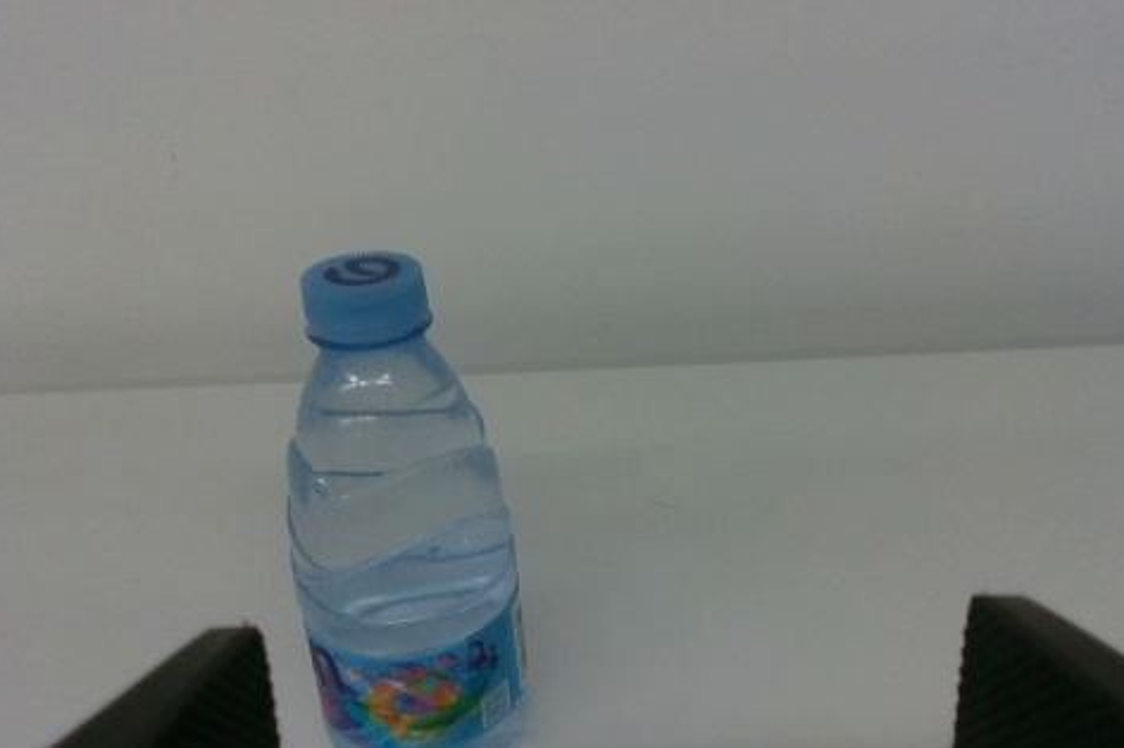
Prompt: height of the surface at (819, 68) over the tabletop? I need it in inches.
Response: 5.7 in

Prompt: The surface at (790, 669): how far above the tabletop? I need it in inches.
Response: 0.0 in

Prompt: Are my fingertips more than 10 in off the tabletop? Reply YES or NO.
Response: NO

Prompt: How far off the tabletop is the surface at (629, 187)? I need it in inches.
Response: 3.4 in

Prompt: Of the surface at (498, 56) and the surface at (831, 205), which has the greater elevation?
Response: the surface at (498, 56)

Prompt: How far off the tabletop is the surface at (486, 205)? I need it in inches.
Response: 3.1 in

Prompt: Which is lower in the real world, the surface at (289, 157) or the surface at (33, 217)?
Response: the surface at (33, 217)

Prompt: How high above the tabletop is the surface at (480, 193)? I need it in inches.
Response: 3.4 in

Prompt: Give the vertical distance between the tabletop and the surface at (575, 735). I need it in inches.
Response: 0.0 in

